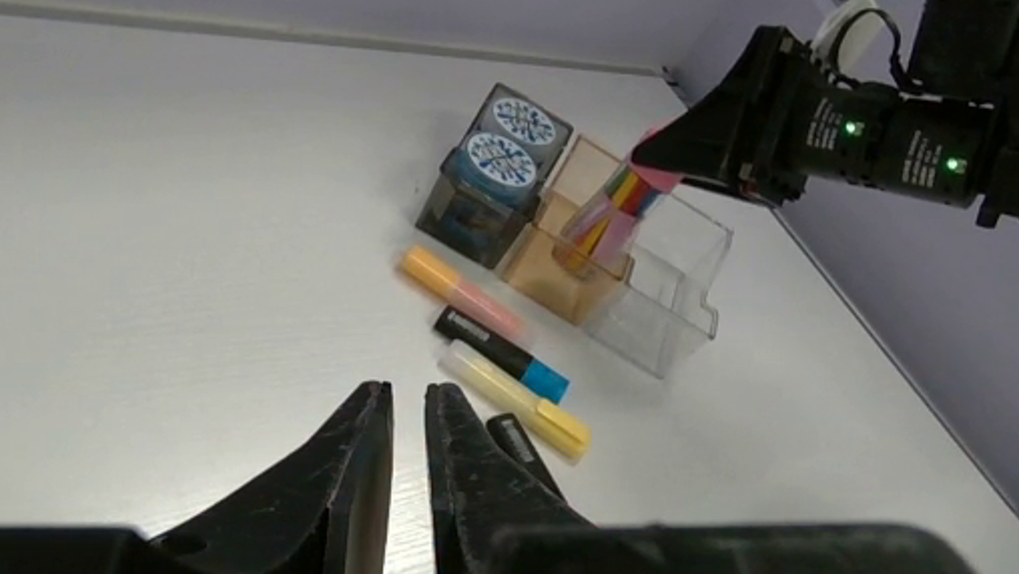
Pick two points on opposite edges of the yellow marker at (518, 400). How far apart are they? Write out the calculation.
Physical span ≈ 11.6 cm
Endpoints: (445, 352), (587, 446)
Span in the image = √((587 − 445)² + (446 − 352)²) = 170 px
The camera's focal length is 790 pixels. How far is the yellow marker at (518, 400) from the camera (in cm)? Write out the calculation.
Depth = focal length × physical span / span in the image = 790 × 11.6 / 170 = 53.9 cm
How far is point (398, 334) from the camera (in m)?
0.549
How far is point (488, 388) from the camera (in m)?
0.541
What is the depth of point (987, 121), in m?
0.414
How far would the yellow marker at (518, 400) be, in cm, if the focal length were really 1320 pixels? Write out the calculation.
Depth = focal length × physical span / span in the image = 1320 × 11.6 / 170 = 90.1 cm
